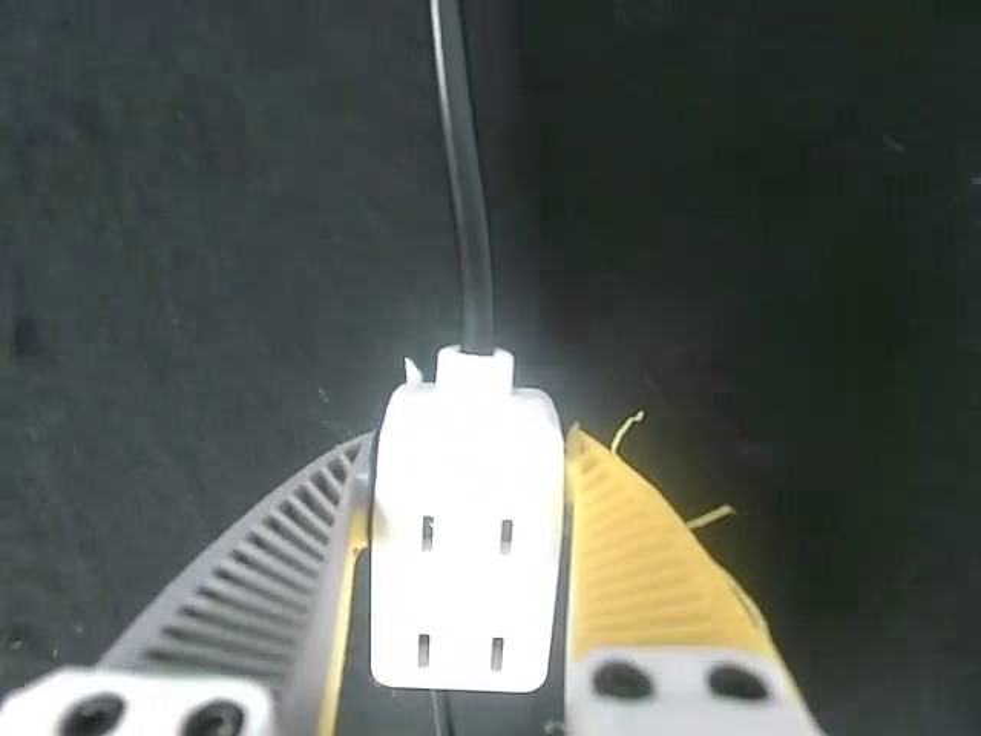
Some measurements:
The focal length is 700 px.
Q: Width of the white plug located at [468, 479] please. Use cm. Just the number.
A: 3.2
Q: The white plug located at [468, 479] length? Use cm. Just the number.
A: 6.2
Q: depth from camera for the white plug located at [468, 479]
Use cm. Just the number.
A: 11.6
